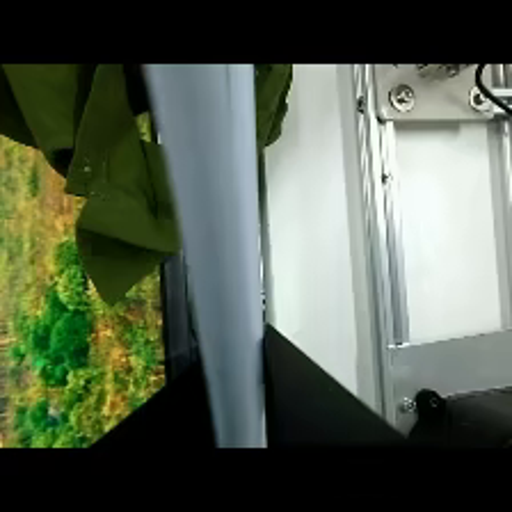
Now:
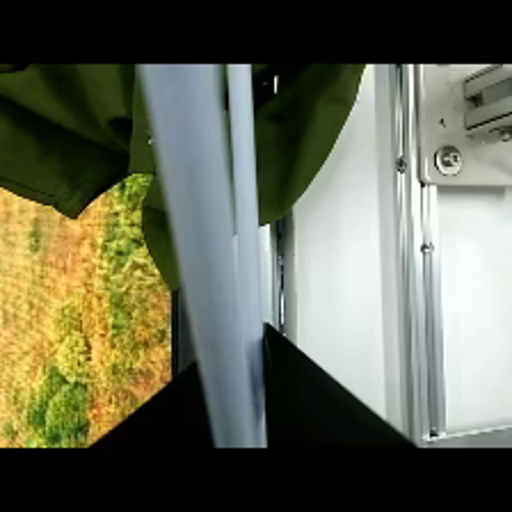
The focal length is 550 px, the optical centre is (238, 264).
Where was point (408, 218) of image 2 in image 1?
[368, 152]
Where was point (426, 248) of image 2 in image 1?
[385, 177]
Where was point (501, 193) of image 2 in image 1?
[456, 127]
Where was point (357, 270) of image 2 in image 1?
[324, 202]
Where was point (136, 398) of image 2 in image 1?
[129, 323]
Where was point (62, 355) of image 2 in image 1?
[62, 286]
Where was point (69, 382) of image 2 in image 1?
[69, 310]
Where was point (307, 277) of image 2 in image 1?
[278, 209]
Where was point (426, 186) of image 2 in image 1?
[383, 122]
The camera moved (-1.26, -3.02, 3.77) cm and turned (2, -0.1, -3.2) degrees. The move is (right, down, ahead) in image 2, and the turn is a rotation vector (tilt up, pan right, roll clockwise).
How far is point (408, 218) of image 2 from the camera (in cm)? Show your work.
In image 1: (368, 152)
Lens distortion: small
Corrected for the turn = (368, 152) rotated by (-2, 0.1, 3.2) degrees = (374, 179)
Shift in y = 179 - 218 = -39 px
Pixels from centre = 179 - 264 = -85 px
Depth = (focal length × move down - pixels from centre × move ahead) / shift = (550 × (-3.02) - (-85) × 3.77) / (-39) = (-1661 - (-320.45)) / (-39) = -1340.55 / (-39) = 34.4 cm
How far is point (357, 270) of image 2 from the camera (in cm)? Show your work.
In image 1: (324, 202)
Lens distortion: small
Corrected for the turn = (324, 202) rotated by (-2, 0.1, 3.2) degrees = (327, 226)
Shift in y = 226 - 270 = -44 px
Pixels from centre = 226 - 264 = -38 px
Depth = (focal length × move down - pixels from centre × move ahead) / shift = (550 × (-3.02) - (-38) × 3.77) / (-44) = (-1661 - (-143.26)) / (-44) = -1517.74 / (-44) = 34.5 cm
